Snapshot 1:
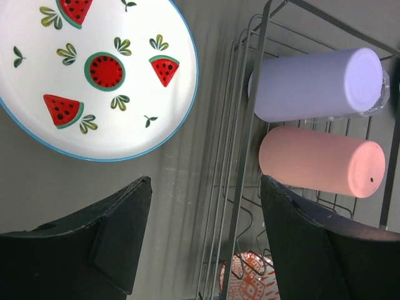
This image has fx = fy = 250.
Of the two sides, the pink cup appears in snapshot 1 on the right.
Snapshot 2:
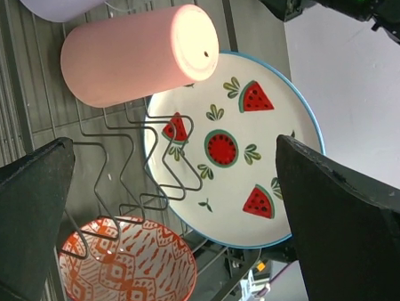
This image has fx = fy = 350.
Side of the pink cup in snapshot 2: left.
